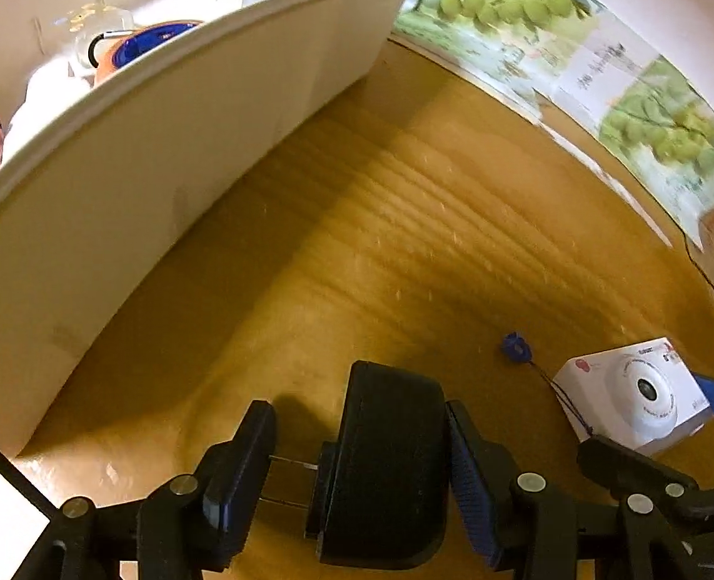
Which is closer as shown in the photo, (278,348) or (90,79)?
(278,348)

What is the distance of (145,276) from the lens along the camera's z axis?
0.13 metres

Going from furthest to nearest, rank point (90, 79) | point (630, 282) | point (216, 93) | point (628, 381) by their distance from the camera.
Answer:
point (630, 282), point (90, 79), point (628, 381), point (216, 93)

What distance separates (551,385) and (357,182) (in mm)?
130

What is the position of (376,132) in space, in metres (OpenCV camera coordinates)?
(0.010, -0.085, 0.197)

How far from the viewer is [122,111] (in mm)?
68

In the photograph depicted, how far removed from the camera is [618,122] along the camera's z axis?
0.28 metres

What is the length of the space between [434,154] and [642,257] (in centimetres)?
17.5

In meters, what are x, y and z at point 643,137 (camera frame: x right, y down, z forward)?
(0.277, -0.153, 0.275)

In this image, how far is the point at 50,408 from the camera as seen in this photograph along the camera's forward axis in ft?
0.33

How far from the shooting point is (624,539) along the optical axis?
50mm

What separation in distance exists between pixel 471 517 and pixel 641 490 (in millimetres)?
70

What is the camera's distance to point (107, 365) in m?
0.11

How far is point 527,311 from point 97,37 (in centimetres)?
29.3

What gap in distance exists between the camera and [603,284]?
7.73 inches

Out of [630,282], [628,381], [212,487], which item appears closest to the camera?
[212,487]

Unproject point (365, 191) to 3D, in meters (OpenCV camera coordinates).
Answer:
(0.004, -0.046, 0.175)

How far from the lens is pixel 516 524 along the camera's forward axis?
63mm

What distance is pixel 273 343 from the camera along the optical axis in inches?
5.28

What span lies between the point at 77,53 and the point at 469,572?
14.65 inches

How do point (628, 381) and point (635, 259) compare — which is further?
point (635, 259)

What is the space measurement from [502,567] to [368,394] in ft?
0.19

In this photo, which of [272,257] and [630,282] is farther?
[630,282]
